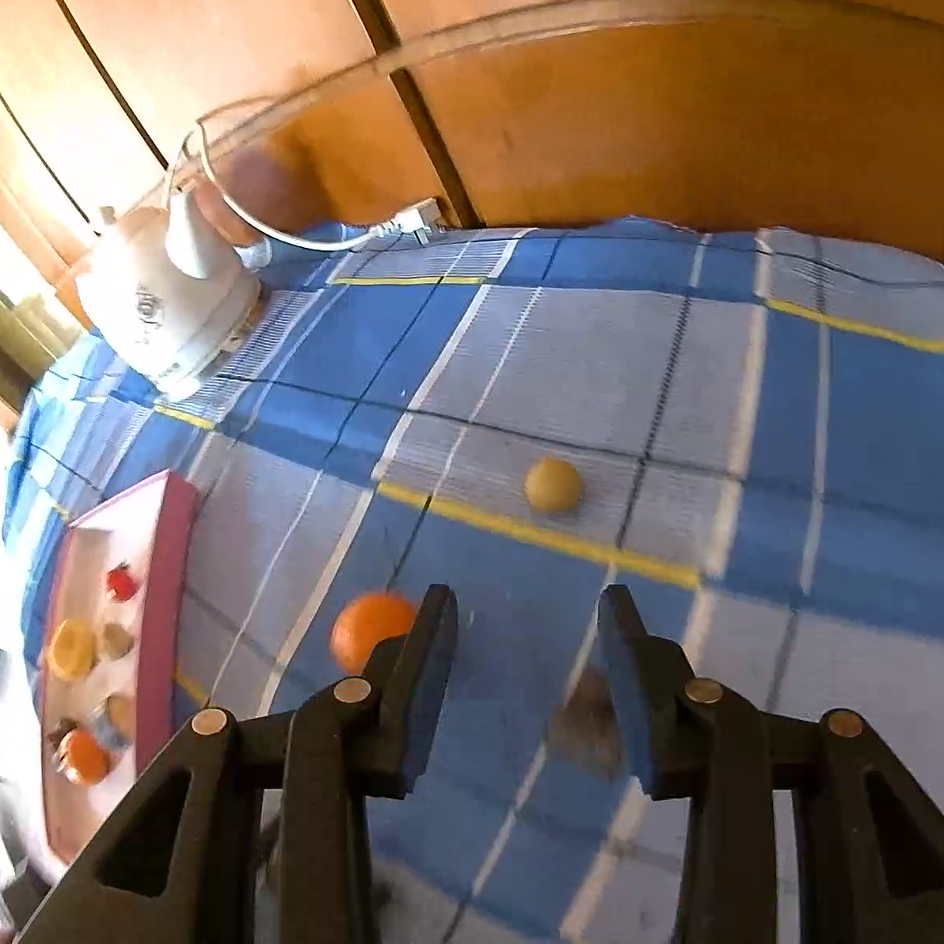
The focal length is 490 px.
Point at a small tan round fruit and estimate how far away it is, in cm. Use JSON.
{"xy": [552, 484], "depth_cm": 20.0}
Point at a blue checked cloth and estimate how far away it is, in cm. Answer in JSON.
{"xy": [864, 473], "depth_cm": 17.3}
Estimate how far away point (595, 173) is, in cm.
29.1
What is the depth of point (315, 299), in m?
0.367
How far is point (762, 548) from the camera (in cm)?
17.4
